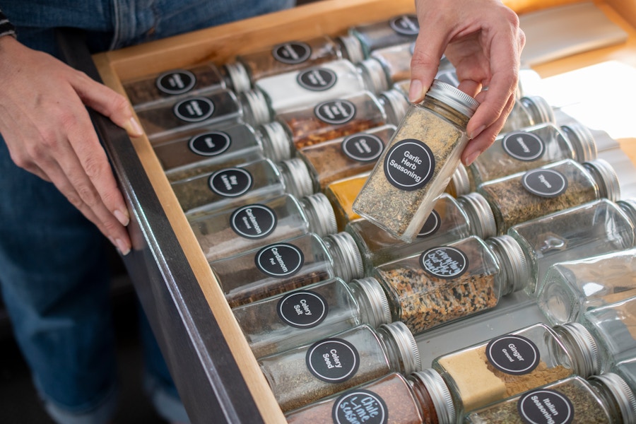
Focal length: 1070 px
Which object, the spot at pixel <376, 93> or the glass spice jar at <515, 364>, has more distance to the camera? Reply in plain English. When the spot at pixel <376, 93> and the glass spice jar at <515, 364> are compared by camera distance, the farther is the spot at pixel <376, 93>.
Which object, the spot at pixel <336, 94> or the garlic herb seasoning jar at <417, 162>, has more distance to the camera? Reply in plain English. When the spot at pixel <336, 94> and the garlic herb seasoning jar at <417, 162> are compared by camera distance, the farther is the spot at pixel <336, 94>.
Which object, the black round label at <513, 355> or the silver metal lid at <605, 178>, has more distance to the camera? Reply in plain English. When the black round label at <513, 355> and the silver metal lid at <605, 178> are compared by camera distance, the farther is the silver metal lid.
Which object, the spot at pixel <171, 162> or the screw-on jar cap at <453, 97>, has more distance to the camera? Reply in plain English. When the spot at pixel <171, 162> and the screw-on jar cap at <453, 97> are compared by camera distance, the farther is the spot at pixel <171, 162>.
